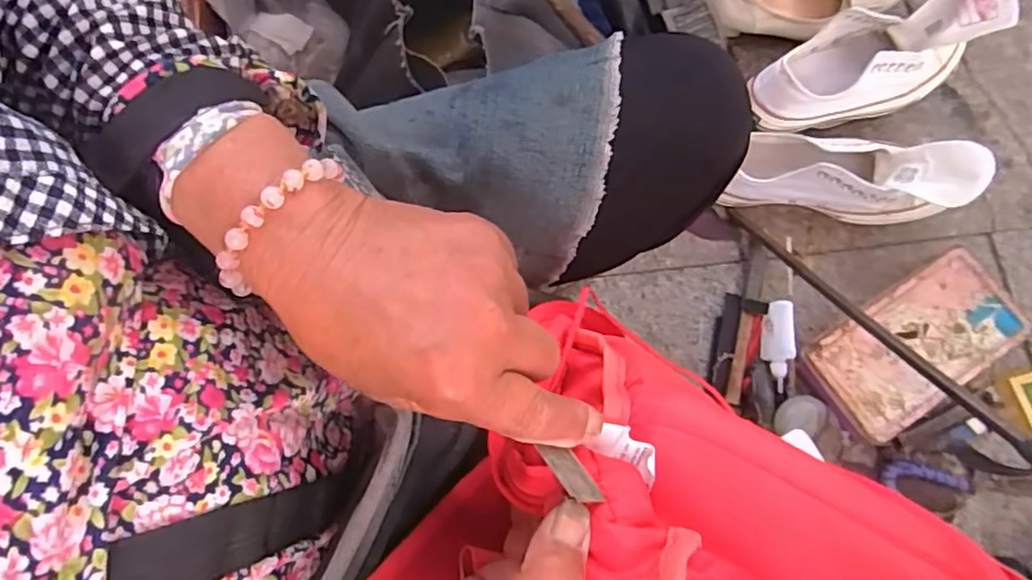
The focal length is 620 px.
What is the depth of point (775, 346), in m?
0.669
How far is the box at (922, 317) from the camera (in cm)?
67.3
